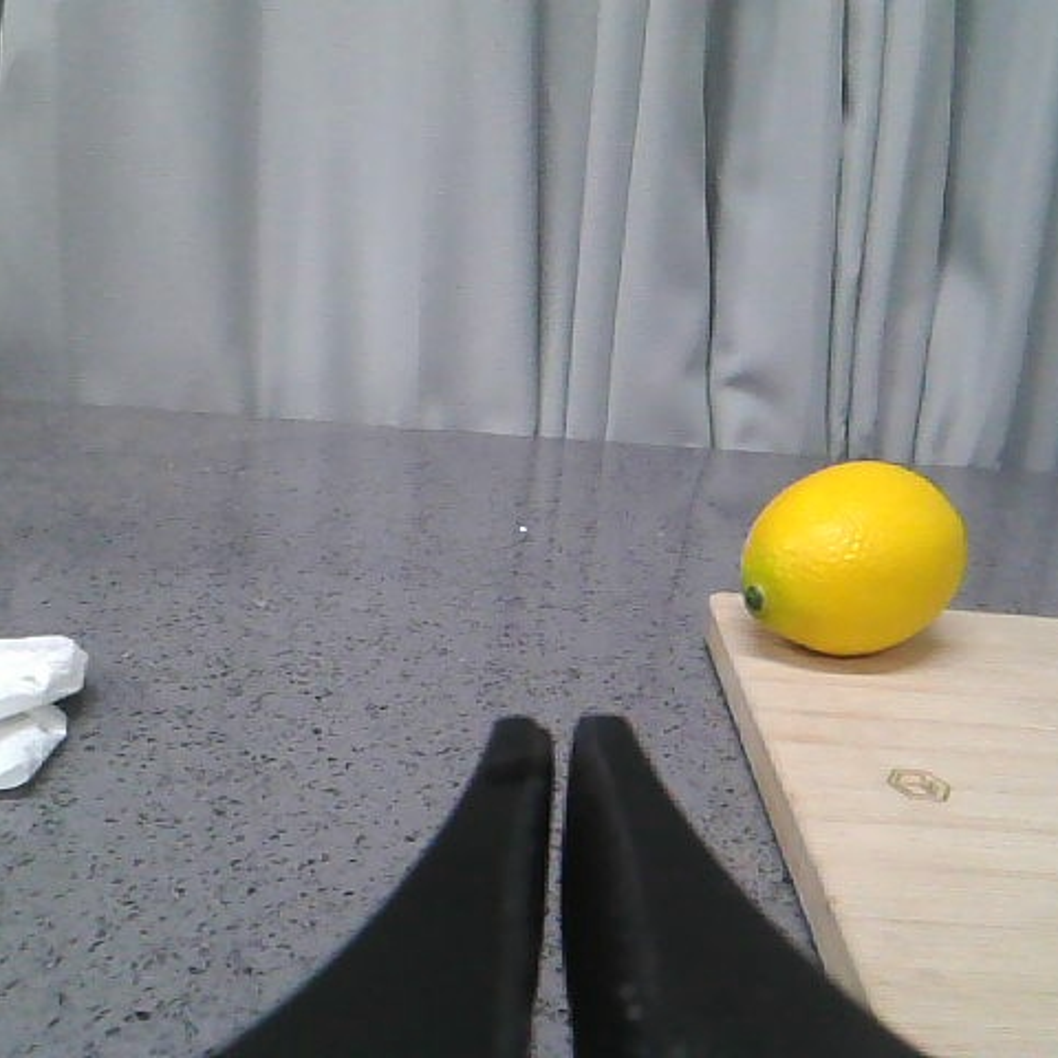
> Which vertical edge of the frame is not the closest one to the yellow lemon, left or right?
left
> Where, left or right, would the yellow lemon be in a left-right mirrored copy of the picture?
left
